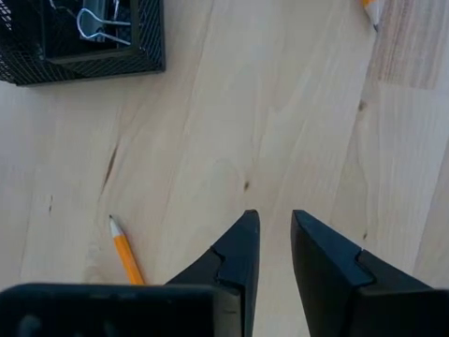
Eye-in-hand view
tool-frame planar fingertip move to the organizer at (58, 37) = Left: 10.8 cm and up: 6.8 cm
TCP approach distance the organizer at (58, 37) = 8.0 cm
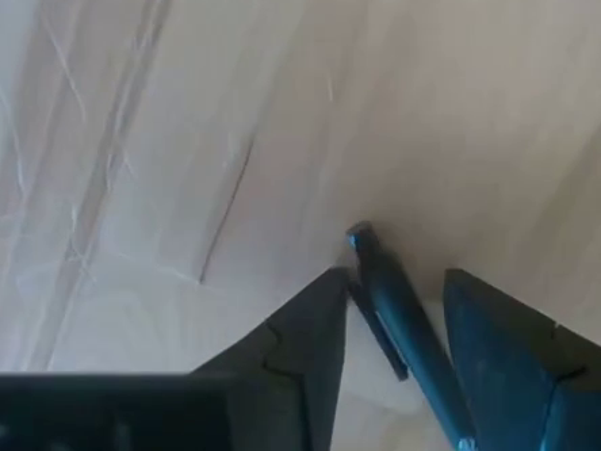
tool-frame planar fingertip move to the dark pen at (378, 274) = Left: 0.6 cm and up: 1.1 cm
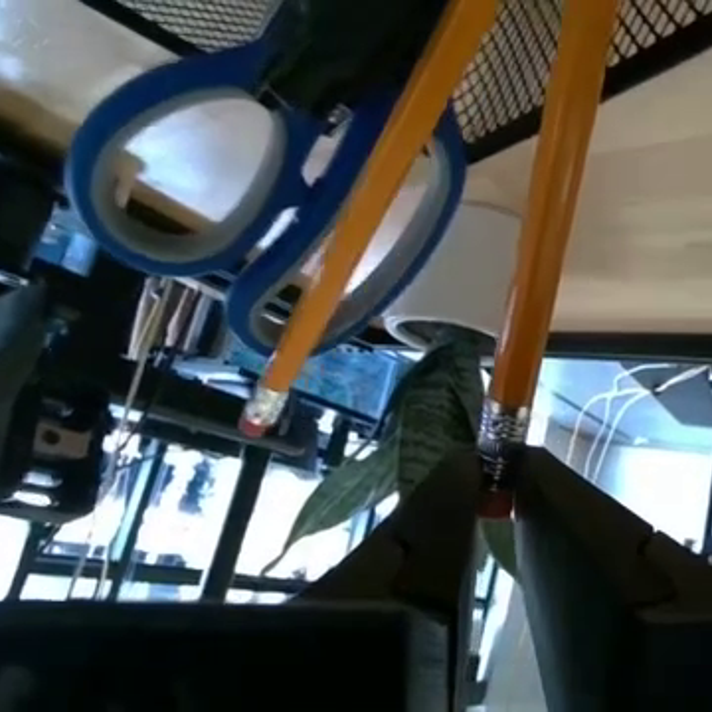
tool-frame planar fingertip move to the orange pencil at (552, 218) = Right: 0.8 cm and up: 4.2 cm
